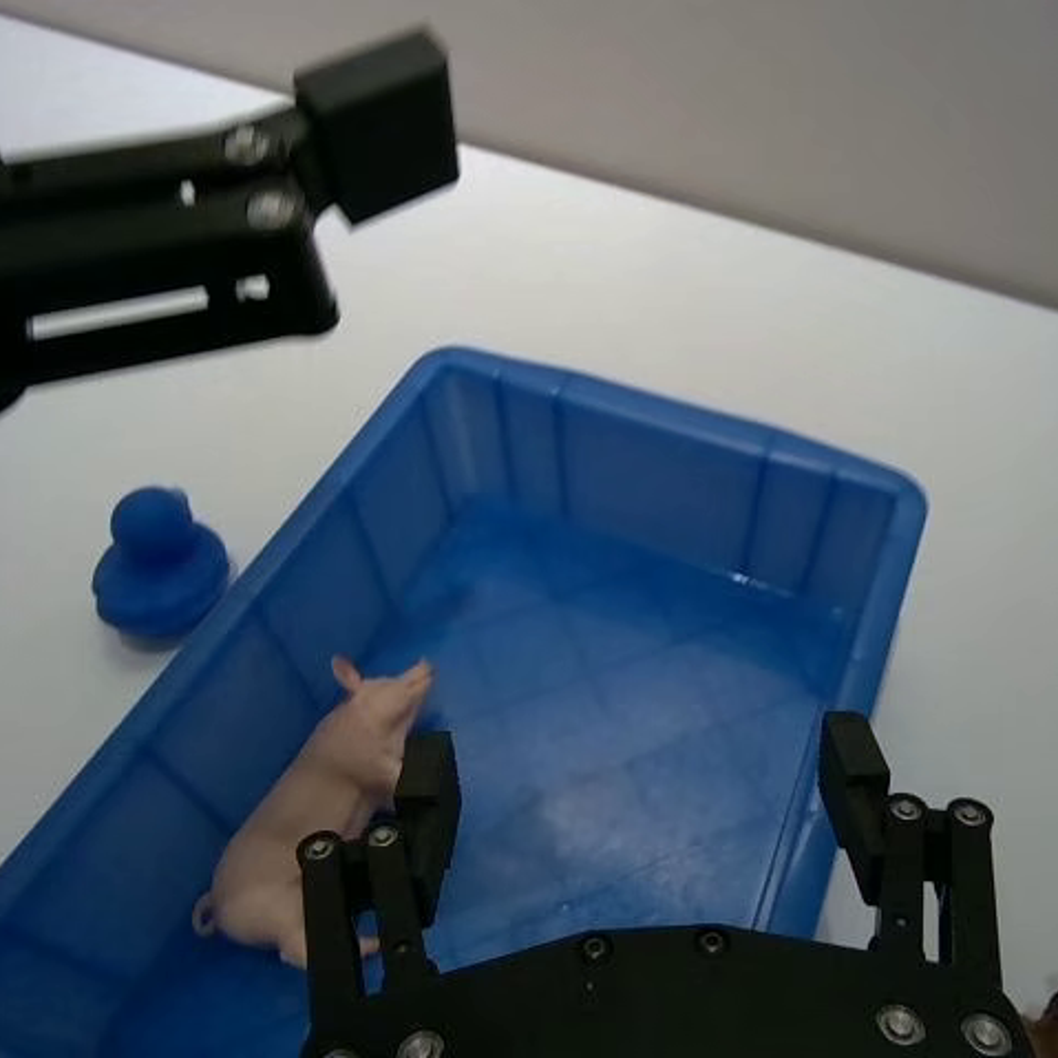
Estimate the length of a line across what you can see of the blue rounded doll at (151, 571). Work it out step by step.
Physical span ≈ 4.6 cm
Opposite edges: (110, 623), (193, 520)
Span in the image = √((193 − 110)² + (623 − 520)²) = 132 px
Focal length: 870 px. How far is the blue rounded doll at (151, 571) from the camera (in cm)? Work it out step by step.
Distance = focal length × physical span ÷ span in the image = 870 × 4.6 ÷ 132 = 30.3 cm
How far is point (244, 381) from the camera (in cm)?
40.8
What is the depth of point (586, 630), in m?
0.319
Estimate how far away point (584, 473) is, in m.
0.323
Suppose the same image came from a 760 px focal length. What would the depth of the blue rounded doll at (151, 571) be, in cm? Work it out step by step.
Distance = focal length × physical span ÷ span in the image = 760 × 4.6 ÷ 132 = 26.5 cm
